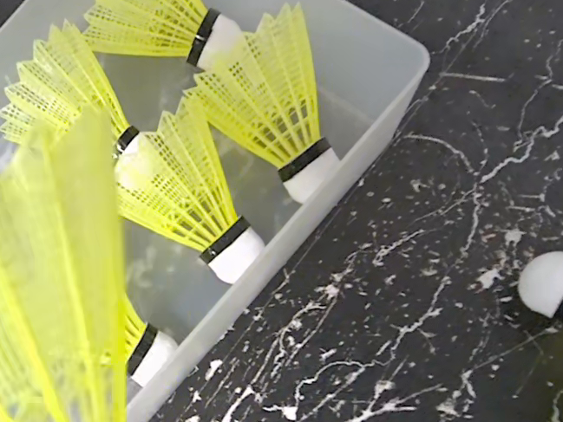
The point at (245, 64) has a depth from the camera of 27.7 cm.
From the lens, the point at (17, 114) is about 27.1 cm away.
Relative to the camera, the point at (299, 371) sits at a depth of 28.6 cm.
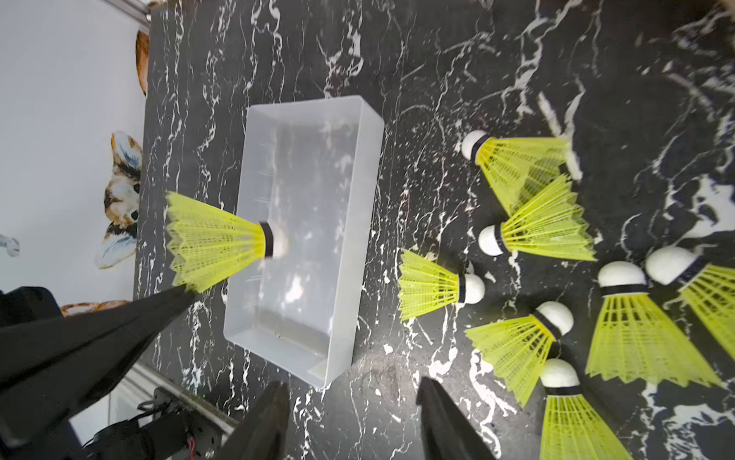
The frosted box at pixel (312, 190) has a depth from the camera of 37.6 cm.
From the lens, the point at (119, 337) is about 11.9 cm away.
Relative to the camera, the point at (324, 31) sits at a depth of 37.7 cm.
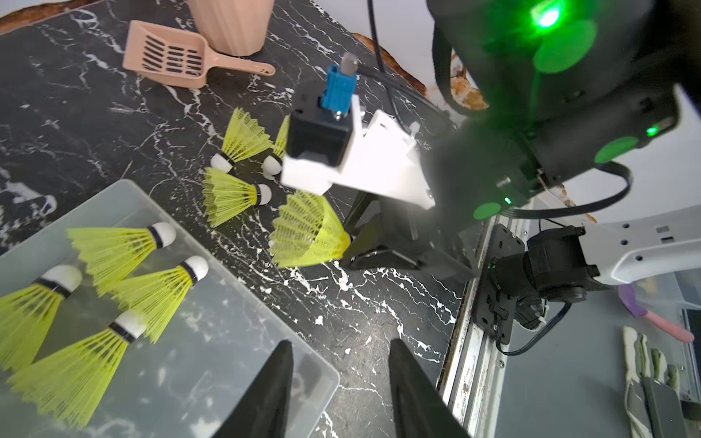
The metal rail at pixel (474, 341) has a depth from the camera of 37.7 cm.
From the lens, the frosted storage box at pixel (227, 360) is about 26.3 cm away.
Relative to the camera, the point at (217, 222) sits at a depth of 28.4 cm.
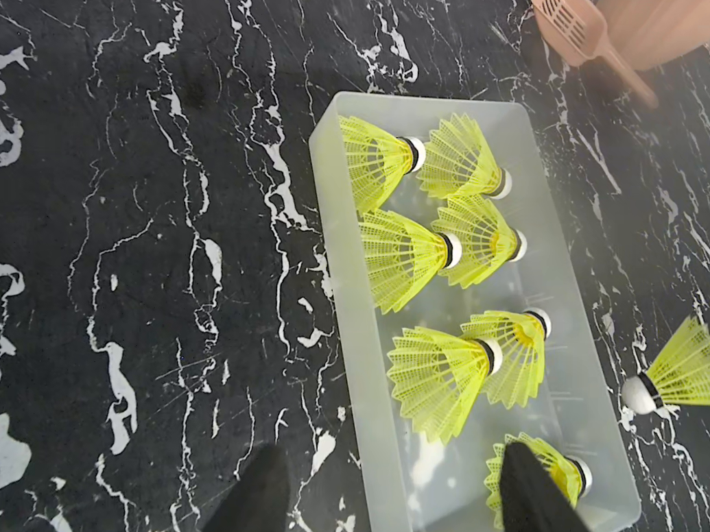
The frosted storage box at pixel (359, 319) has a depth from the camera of 28.3 cm.
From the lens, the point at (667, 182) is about 50.0 cm away.
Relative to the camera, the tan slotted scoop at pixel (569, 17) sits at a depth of 49.7 cm.
